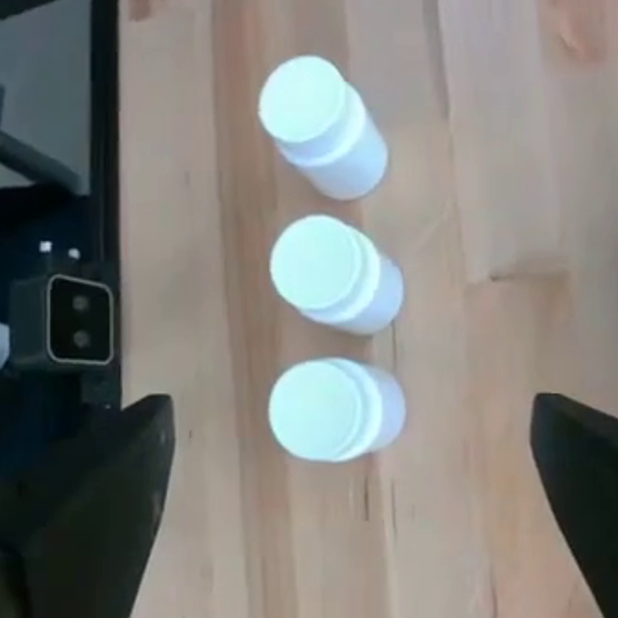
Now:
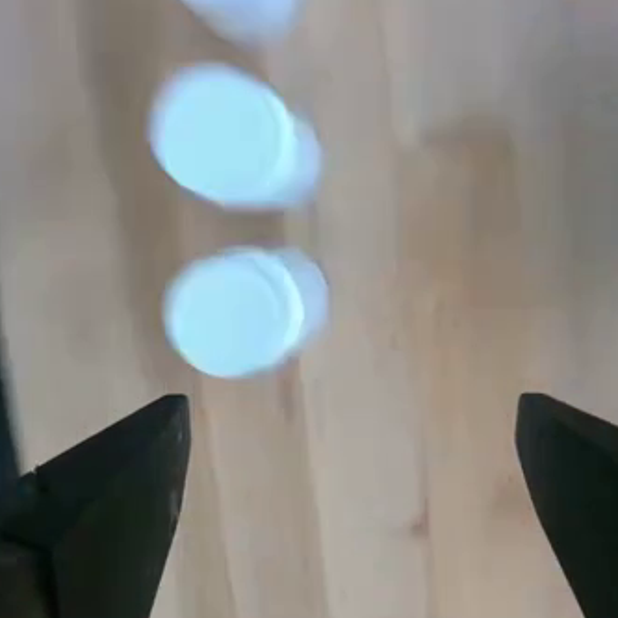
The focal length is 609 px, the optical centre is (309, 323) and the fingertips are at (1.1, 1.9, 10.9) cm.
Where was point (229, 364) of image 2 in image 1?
[317, 445]
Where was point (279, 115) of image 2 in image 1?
[368, 249]
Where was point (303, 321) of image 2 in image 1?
[382, 423]
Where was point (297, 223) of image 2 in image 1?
[383, 344]
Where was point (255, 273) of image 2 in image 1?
[341, 372]
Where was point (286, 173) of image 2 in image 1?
[374, 299]
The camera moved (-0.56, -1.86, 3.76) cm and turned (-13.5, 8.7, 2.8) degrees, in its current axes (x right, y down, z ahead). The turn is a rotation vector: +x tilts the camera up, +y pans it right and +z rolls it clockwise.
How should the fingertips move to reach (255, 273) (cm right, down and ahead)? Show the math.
Same point in image 1: (341, 372)
Lens distortion: small
Without the rotation = (341, 372) rotated by (13.5, -8.7, -2.8) degrees = (247, 228)
Disparity in y = 228 - 273 = -45 px
Pixels from centre = 228 - 323 = -95 px
Depth = (focal length × move down - pixels from centre × move ahead) / disparity = (609 × (-1.86) - (-95) × 3.76) / (-45) = (-1132.74 - (-357.2)) / (-45) = -775.54 / (-45) = 17.2 cm
Right of the camera = (x - centre x) × depth / focal length = (255 - 309) × 17.2 / 609 = -1.5 cm
Down from the camera = (y - centre y) × depth / focal length = (273 - 323) × 17.2 / 609 = -1.4 cm
From the fingertips = (right, down, depth) - fingertips = (-1.5, -1.4, 17.2) - (1.1, 1.9, 10.9) = (-2.6, -3.3, 6.3) cm
Between the fingers? no
